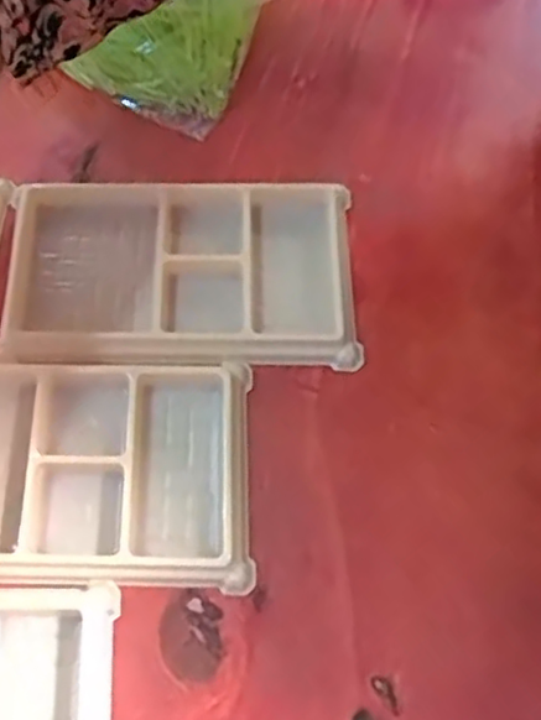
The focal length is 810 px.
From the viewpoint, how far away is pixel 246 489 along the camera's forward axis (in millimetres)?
290

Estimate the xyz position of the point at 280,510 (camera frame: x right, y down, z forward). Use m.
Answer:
(0.003, 0.051, 0.288)

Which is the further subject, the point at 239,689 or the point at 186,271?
the point at 186,271

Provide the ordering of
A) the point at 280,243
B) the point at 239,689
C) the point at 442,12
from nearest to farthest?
1. the point at 239,689
2. the point at 280,243
3. the point at 442,12

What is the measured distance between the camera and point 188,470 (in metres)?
0.293

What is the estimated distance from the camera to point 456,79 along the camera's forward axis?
36.6 centimetres

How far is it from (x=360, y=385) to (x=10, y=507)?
5.26 inches

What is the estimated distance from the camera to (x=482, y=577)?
0.930ft

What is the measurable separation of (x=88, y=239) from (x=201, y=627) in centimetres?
15.5

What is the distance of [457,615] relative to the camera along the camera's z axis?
0.279 metres

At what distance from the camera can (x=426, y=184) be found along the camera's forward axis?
1.124ft

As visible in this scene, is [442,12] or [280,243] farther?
[442,12]

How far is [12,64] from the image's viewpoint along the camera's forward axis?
0.799ft

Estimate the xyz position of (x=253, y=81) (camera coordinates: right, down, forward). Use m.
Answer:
(-0.008, -0.127, 0.359)

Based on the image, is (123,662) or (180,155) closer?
(123,662)

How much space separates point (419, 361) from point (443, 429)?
27 millimetres

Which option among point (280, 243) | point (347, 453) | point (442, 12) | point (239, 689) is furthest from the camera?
point (442, 12)

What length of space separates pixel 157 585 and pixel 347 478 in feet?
0.244

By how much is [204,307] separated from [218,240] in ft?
0.101

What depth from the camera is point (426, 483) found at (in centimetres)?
29.4

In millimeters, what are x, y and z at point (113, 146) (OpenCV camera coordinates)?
(-69, -94, 345)

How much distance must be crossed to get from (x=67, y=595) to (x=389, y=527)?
0.110m

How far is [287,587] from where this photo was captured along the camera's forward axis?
0.920 ft
